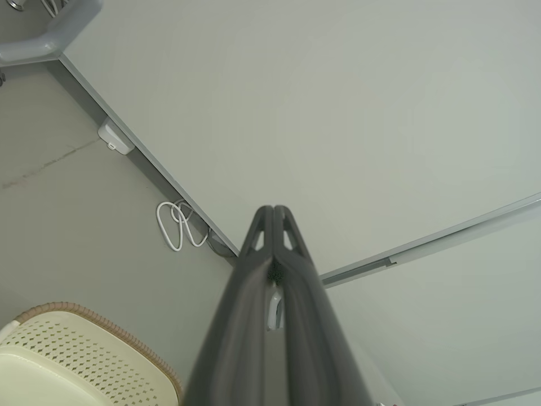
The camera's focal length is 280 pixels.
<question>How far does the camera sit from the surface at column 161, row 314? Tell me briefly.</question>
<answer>Roughly 26.3 inches from the viewpoint.</answer>
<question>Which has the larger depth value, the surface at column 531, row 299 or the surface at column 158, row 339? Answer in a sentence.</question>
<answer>It would be the surface at column 531, row 299.</answer>
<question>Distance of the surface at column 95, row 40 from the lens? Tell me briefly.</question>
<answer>Roughly 24.1 inches from the viewpoint.</answer>
